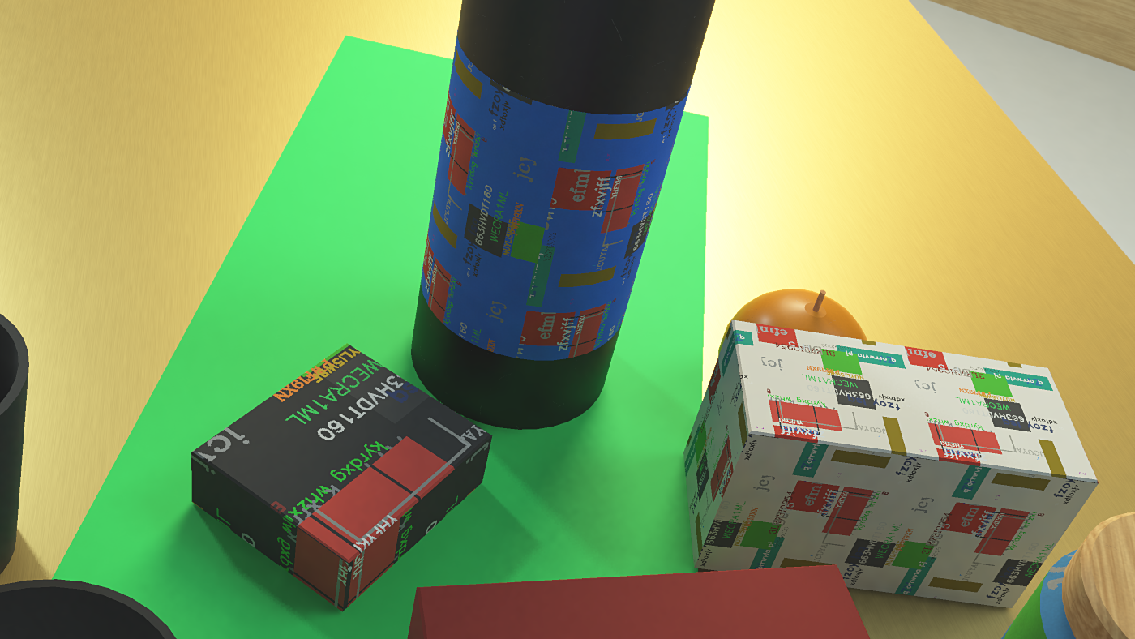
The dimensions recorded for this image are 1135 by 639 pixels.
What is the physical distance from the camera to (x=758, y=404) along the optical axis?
44.0 cm

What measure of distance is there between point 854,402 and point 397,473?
0.556 feet

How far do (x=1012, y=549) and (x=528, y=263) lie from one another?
214 millimetres

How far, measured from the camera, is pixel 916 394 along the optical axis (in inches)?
18.18

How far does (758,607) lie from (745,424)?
0.267 ft

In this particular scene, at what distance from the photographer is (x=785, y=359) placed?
1.517 feet

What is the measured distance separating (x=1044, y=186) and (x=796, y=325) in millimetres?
337

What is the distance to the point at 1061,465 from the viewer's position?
0.447 metres

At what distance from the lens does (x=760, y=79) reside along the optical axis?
0.802 meters

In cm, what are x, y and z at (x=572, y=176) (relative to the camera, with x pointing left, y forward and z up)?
(-0.2, 43.4, 5.1)

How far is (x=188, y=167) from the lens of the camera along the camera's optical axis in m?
0.612

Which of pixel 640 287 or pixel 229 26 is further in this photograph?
pixel 229 26

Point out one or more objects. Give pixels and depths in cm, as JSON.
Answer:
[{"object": "box", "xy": [340, 473], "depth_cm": 44.2}]

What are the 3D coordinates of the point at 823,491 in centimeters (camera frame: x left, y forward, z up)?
(-9.3, 44.8, -6.3)

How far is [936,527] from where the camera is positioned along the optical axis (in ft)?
1.510

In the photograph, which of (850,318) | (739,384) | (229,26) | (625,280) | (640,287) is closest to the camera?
(739,384)

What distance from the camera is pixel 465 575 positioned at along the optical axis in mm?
454

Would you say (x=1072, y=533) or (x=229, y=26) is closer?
(x=1072, y=533)
